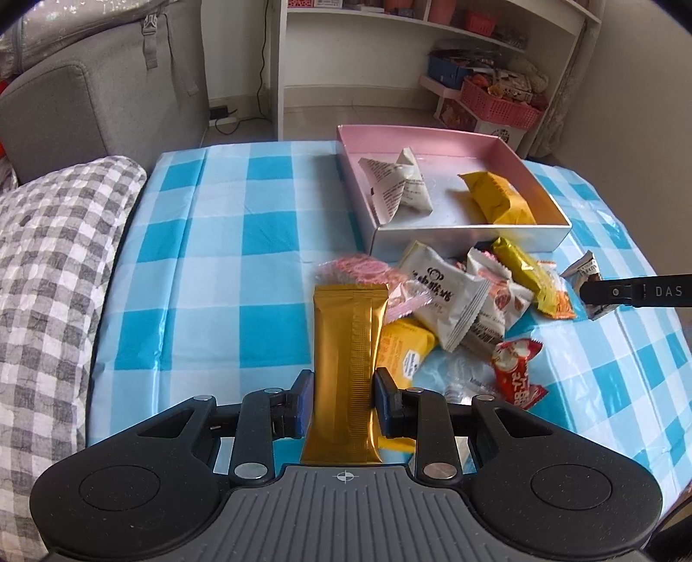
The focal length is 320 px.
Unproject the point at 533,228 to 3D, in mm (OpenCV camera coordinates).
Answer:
(199, -77, 299)

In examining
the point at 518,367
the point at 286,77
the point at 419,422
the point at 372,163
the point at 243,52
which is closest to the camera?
the point at 419,422

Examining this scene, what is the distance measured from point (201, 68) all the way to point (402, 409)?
1.112 m

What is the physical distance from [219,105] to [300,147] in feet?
2.860

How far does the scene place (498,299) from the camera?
238 mm

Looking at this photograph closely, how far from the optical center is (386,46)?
98.6cm

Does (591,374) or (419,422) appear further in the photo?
(591,374)

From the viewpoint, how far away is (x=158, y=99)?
0.436 meters

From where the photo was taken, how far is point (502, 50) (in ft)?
3.005

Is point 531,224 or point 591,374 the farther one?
point 531,224

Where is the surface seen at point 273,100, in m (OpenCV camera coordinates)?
(-0.214, -0.585, 0.800)

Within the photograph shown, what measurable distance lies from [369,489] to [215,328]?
0.222m

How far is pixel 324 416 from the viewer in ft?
0.421

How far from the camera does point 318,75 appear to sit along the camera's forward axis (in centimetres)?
104.8

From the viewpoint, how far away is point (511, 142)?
1.052 metres

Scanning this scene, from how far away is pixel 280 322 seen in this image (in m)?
0.260

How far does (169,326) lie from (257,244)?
4.51 inches

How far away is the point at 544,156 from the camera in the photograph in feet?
3.520

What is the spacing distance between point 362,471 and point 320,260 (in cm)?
25.1

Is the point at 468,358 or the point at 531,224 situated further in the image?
the point at 531,224

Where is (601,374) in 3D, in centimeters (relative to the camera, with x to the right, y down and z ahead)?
(27.1, 7.9, 25.9)

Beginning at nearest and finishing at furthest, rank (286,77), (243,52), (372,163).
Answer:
(372,163)
(243,52)
(286,77)

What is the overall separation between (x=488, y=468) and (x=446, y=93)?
4.328 feet
